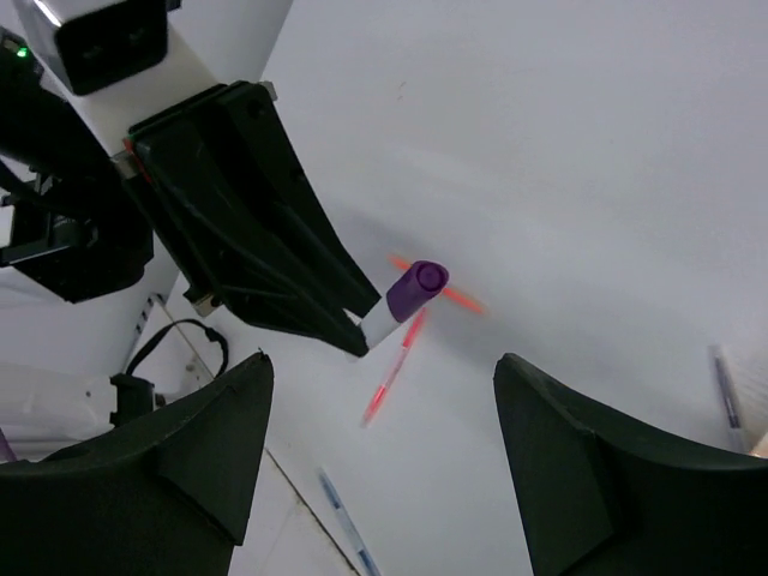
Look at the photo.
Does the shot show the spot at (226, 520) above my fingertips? no
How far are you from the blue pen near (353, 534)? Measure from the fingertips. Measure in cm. ~40.4 cm
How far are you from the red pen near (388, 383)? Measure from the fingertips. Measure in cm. ~35.1 cm
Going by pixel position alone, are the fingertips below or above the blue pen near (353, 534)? above
